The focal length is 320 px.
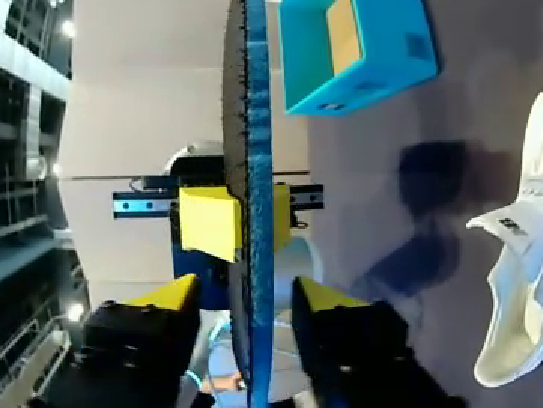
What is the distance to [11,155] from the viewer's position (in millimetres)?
4312

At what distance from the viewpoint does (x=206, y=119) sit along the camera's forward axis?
1691 millimetres

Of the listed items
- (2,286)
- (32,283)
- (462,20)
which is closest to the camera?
(462,20)

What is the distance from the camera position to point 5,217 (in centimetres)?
429.6

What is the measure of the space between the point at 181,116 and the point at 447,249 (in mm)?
1550

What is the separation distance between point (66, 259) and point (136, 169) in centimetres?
602.4

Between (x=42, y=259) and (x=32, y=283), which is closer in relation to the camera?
(x=32, y=283)

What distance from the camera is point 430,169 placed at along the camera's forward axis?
0.463 meters

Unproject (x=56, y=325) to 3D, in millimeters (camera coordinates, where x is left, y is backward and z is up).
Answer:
(4794, -5678, -3010)

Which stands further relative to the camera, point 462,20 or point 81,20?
point 81,20

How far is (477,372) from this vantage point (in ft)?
0.751

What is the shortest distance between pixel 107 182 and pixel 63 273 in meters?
6.071

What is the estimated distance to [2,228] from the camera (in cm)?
419.9

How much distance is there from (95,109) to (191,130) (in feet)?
1.923

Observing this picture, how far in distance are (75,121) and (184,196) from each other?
1.787 m

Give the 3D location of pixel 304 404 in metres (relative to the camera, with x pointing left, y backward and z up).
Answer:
(-0.150, -1.120, -0.833)

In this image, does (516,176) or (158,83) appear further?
(158,83)

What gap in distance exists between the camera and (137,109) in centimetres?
160.1

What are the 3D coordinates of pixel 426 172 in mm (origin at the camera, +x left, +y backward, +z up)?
(-253, -472, 44)

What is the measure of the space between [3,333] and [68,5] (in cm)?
610.6

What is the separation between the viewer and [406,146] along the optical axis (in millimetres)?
516

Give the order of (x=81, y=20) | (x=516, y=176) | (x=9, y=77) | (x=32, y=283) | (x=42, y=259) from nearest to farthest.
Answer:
(x=516, y=176) → (x=81, y=20) → (x=9, y=77) → (x=32, y=283) → (x=42, y=259)

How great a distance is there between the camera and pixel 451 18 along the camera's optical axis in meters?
0.351
